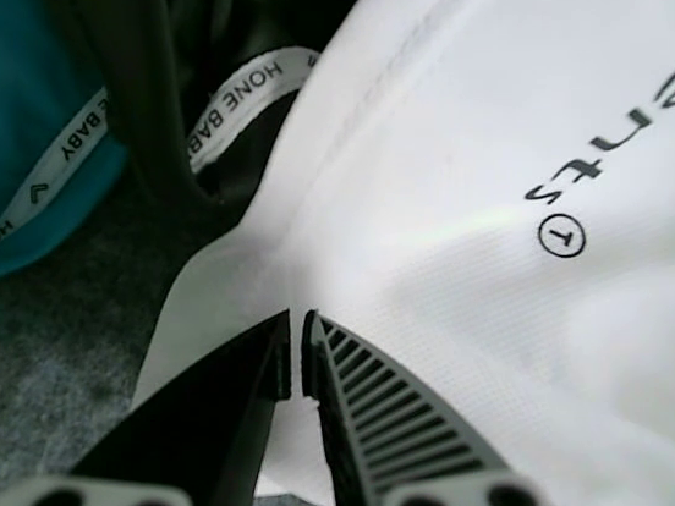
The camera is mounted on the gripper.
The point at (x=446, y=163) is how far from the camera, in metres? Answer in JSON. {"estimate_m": 0.135}
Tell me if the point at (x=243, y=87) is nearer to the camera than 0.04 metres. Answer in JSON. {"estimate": false}
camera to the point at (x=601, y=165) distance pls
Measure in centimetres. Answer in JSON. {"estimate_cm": 14.2}
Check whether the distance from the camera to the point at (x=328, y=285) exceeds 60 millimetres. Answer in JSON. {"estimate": true}
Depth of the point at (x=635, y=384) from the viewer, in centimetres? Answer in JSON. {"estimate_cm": 14.8}
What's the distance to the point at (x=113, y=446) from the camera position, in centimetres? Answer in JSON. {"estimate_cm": 8.1}
